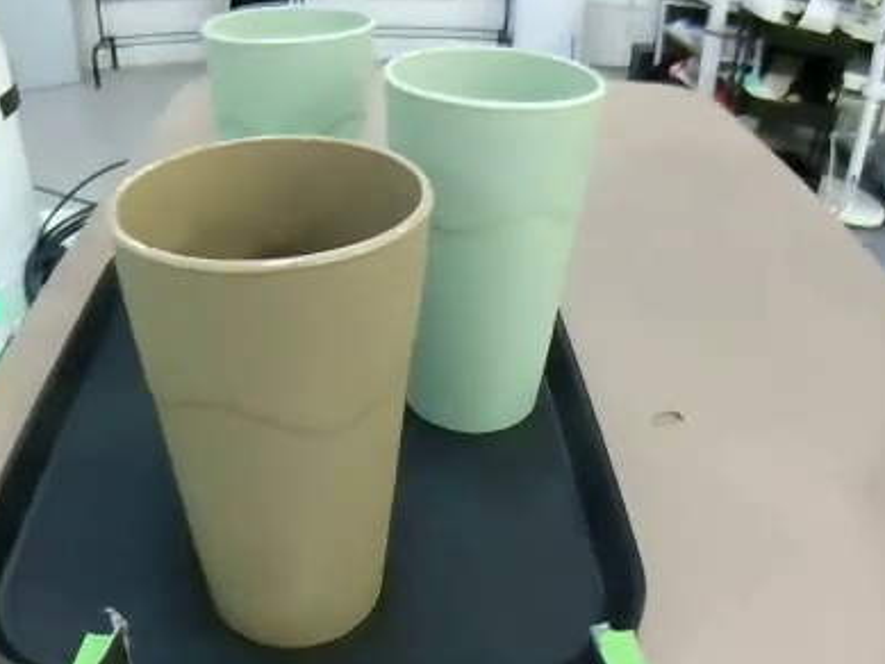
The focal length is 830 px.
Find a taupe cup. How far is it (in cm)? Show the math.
Position in the image: (210, 221)
Edges: (145, 377), (403, 402)
Span in the image = √((403 − 145)² + (402 − 377)²) = 259 px
Actual span ≈ 7.3 cm
Depth = focal length × actual span / span in the image = 830 × 7.3 / 259 = 23.4 cm
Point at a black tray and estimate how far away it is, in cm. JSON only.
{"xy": [513, 553], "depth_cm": 31.8}
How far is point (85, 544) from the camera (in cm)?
32.7
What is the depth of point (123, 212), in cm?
21.3
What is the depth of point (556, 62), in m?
0.320
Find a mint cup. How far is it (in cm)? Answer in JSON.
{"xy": [499, 121], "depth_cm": 26.9}
